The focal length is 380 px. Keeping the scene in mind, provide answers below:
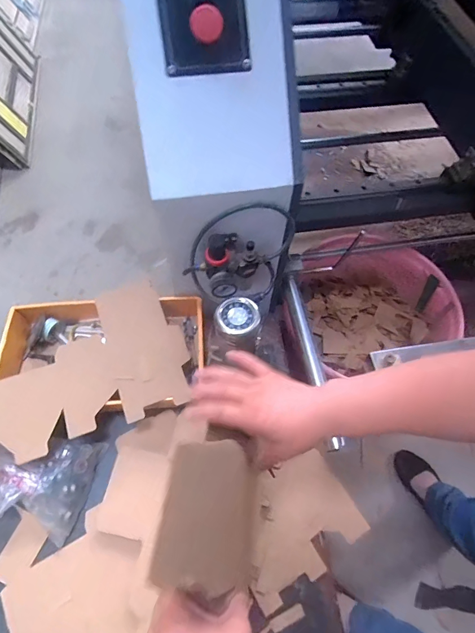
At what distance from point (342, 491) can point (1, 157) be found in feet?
6.47

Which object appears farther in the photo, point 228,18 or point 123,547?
point 123,547

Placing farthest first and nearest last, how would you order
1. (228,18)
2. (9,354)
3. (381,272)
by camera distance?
(381,272), (9,354), (228,18)

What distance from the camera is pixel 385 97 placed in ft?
3.69

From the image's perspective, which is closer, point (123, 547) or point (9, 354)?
point (123, 547)

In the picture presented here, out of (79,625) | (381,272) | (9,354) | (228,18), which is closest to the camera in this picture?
(228,18)

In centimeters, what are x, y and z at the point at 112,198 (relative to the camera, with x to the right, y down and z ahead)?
(-54.3, -51.1, 165.9)

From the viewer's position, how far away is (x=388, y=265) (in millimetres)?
1012

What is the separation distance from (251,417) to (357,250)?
0.69m

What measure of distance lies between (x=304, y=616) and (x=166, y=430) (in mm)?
353

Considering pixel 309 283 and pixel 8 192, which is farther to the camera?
pixel 8 192

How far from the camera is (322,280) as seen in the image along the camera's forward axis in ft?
3.49

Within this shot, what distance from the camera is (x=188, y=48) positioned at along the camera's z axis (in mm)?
507

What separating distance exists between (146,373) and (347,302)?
1.902ft

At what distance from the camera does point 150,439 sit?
2.238ft

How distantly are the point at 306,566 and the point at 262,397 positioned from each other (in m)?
0.36

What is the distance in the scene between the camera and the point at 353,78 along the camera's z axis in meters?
1.04

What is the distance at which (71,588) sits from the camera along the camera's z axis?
0.57 metres

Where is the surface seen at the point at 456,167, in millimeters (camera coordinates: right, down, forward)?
(482, -327, 839)

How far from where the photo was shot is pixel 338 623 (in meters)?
0.57

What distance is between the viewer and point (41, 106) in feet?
7.32

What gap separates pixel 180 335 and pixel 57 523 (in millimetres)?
362

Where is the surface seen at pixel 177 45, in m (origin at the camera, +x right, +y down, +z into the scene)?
(-0.079, -0.356, 0.503)
